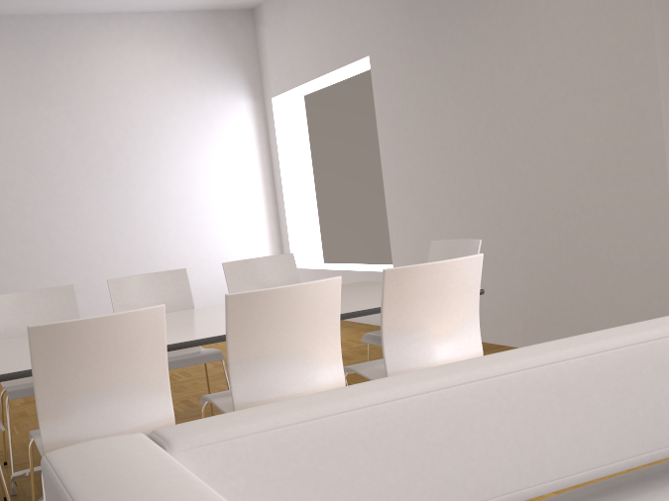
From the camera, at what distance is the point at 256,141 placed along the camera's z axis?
1008 centimetres

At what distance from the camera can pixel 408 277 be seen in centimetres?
350

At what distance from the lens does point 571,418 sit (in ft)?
5.73

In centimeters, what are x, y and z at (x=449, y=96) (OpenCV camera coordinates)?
(88, -118, 680)

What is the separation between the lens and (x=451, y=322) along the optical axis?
3663mm

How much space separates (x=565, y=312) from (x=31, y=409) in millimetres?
3790

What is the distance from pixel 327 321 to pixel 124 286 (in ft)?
6.66

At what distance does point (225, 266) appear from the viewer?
17.4 ft

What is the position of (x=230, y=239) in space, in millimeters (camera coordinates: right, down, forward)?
(-1182, -129, 9937)

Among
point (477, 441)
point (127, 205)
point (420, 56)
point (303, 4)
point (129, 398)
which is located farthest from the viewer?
point (127, 205)

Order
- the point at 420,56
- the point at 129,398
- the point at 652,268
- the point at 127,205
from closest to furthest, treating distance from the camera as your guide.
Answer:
the point at 129,398, the point at 652,268, the point at 420,56, the point at 127,205

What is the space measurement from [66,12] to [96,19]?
12.7 inches

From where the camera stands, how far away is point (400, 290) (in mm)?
3513

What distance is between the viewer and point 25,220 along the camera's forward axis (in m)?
8.97

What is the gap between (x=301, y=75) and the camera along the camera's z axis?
913 cm

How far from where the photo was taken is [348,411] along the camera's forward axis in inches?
61.7

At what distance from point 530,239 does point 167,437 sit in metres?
4.97

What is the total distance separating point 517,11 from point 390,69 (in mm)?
1728

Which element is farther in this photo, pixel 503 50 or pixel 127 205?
pixel 127 205

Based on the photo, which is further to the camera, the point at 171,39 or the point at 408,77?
the point at 171,39

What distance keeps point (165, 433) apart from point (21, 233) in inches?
316

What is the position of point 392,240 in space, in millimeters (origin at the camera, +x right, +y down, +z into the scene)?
(519, -91, 7865)
